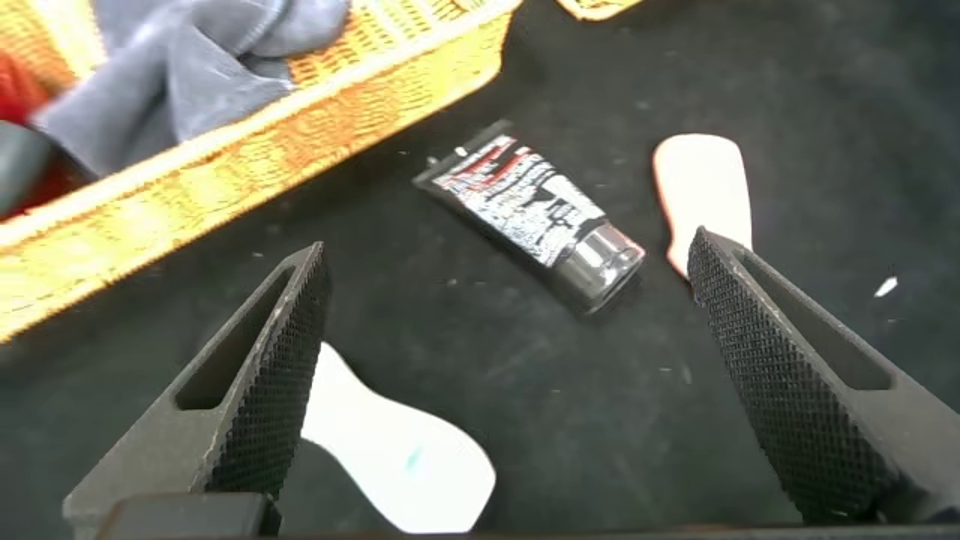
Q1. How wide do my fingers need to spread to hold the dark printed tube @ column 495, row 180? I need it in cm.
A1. 4.9cm

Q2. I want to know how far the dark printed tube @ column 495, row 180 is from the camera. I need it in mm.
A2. 280mm

